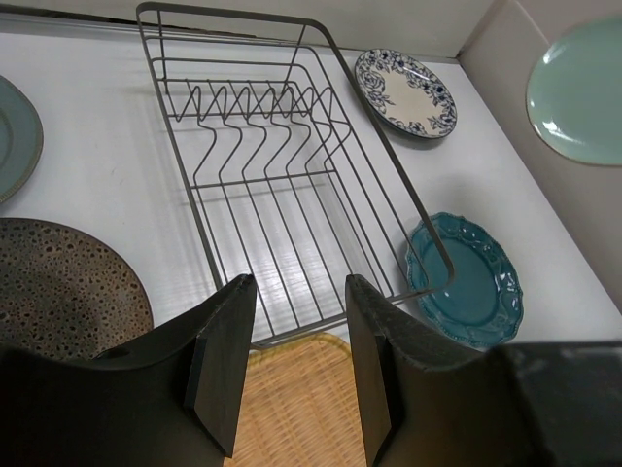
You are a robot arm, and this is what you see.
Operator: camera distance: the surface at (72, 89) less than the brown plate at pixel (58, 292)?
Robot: no
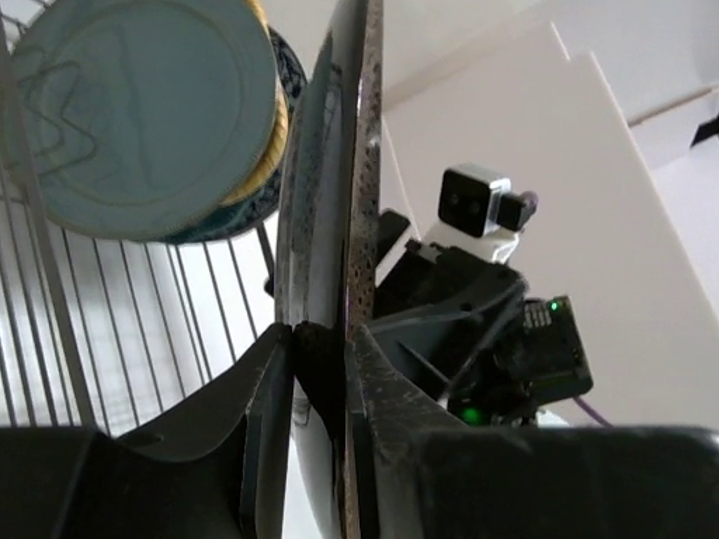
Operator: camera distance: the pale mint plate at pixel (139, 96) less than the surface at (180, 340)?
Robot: yes
